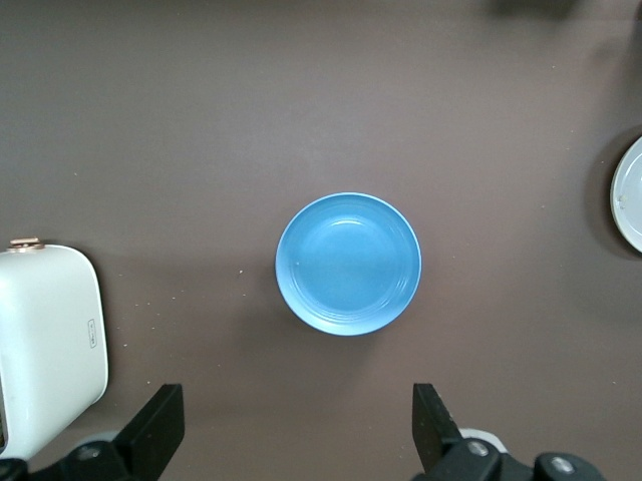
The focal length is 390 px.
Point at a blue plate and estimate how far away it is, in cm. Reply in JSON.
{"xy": [348, 256], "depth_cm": 54.6}
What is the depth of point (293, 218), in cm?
51.9
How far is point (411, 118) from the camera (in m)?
0.533
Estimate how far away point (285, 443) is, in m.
0.585
